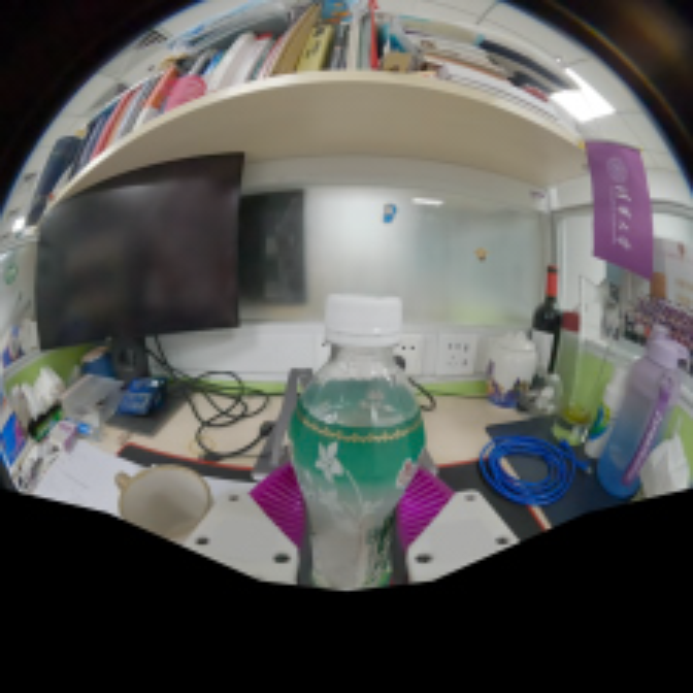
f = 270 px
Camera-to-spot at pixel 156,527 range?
Estimated at 5.7 in.
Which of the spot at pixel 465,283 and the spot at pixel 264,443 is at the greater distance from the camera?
The spot at pixel 465,283, by depth.
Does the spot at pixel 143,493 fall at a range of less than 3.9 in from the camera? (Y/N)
N
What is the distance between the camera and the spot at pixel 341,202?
Close to 17.9 in.
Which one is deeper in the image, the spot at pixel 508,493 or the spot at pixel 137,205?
The spot at pixel 137,205, I'd say.
